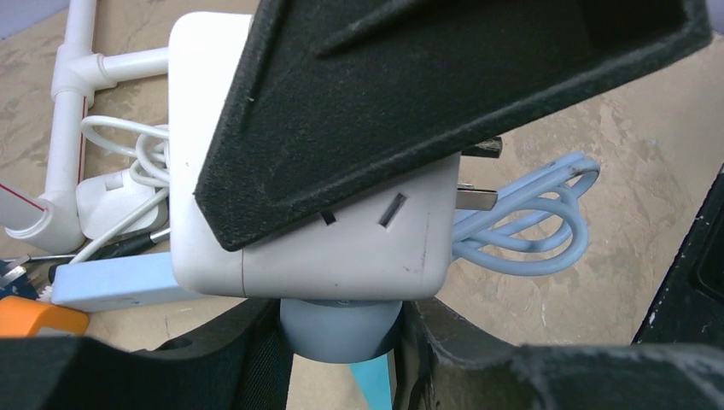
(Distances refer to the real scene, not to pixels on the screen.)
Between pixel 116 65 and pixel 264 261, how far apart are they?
41.7 cm

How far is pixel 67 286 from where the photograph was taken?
0.25 m

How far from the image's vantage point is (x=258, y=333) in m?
0.08

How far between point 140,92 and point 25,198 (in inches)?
7.10

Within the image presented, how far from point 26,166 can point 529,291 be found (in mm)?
473

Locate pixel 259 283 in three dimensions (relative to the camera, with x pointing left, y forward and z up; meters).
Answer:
(0.021, 0.072, -0.015)

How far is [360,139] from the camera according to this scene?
5.8cm

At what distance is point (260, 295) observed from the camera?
75 millimetres

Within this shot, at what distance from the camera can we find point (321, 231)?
70 mm

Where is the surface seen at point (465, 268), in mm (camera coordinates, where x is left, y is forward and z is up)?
(-81, 303, -50)

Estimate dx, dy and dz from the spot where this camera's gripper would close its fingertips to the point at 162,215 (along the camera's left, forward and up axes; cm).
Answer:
(16.7, 16.3, 1.8)

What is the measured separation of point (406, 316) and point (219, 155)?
0.07 meters

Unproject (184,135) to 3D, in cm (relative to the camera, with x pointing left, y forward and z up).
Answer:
(3.2, 6.4, 1.3)

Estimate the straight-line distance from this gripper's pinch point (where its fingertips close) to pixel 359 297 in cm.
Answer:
7.3

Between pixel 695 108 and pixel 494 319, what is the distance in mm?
327

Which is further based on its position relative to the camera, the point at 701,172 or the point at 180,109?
the point at 701,172

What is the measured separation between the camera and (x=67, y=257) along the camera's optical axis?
29.6 centimetres

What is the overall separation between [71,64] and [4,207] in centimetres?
19.6

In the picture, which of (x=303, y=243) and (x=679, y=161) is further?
(x=679, y=161)

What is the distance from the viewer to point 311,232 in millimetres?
70

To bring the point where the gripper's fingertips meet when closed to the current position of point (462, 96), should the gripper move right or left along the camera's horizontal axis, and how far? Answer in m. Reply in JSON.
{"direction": "right", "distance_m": 0.022}

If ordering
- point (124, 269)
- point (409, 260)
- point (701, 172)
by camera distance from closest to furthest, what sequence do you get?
point (409, 260), point (124, 269), point (701, 172)

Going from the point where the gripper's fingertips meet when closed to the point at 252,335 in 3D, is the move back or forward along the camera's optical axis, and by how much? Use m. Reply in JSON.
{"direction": "back", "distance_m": 0.069}

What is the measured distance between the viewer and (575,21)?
0.05 m

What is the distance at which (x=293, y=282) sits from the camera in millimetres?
72

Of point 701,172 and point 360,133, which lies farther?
point 701,172

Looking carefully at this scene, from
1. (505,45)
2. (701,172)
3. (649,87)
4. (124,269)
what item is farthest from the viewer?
(649,87)
